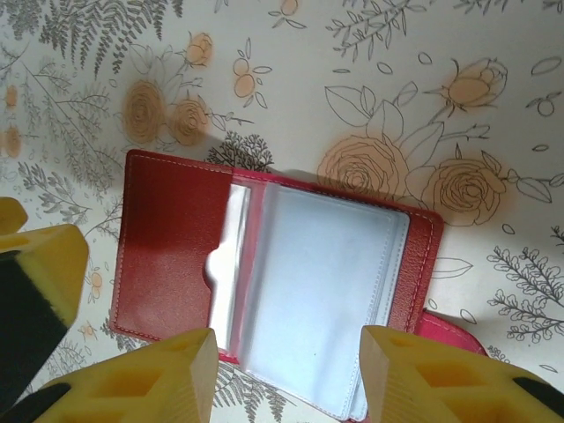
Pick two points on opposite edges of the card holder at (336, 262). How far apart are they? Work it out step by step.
True span ≈ 10.2 cm
Edge pixels: (243, 369), (288, 179)
Span in pixels = √((288 − 243)² + (369 − 179)²) = 195 px
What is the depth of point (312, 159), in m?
0.16
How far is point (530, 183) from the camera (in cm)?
12.0
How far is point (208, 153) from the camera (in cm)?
19.2
